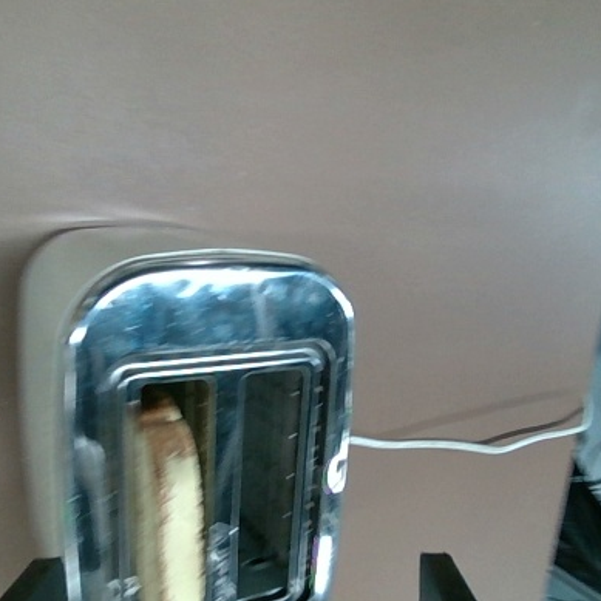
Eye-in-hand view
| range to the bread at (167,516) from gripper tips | 12.3 cm |
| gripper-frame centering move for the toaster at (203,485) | left by 2.7 cm, then down by 2.3 cm |
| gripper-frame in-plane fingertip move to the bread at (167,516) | left by 4.2 cm, then down by 3.1 cm |
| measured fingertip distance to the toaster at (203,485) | 13.4 cm |
